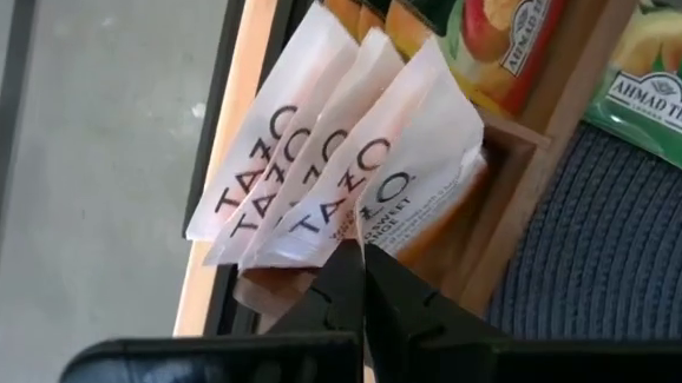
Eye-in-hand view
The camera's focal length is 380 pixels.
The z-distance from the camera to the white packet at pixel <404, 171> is 10 centimeters.
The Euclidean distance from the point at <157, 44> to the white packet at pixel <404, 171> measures 117 centimeters.
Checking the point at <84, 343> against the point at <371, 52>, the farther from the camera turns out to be the point at <84, 343>.
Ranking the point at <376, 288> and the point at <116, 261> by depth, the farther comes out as the point at <116, 261>.
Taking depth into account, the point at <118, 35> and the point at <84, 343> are 91 centimeters apart.
